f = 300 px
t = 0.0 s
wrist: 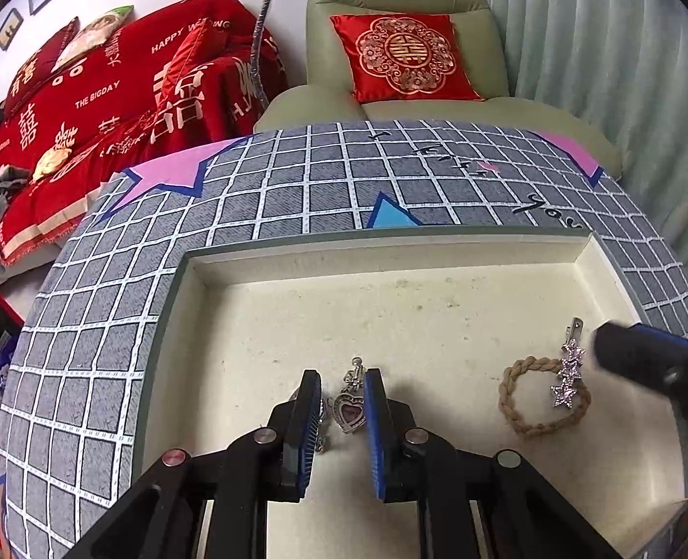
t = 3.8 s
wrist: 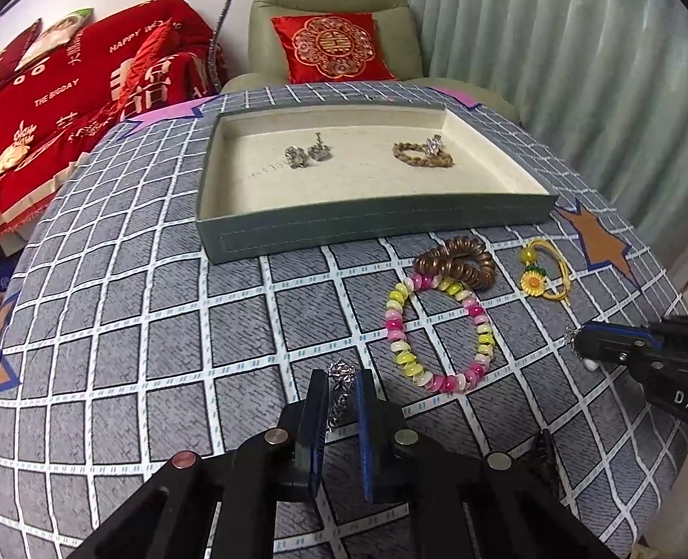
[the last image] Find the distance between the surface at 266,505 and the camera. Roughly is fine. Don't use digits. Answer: Fifty-two millimetres
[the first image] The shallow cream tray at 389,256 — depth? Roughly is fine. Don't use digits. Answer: One hundred eighty millimetres
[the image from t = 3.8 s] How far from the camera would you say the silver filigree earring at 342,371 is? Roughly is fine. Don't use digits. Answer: One hundred twenty-eight millimetres
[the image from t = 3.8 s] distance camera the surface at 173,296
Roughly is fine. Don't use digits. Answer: One hundred fifty-nine millimetres
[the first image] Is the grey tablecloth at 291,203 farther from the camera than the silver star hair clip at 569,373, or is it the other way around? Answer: The grey tablecloth
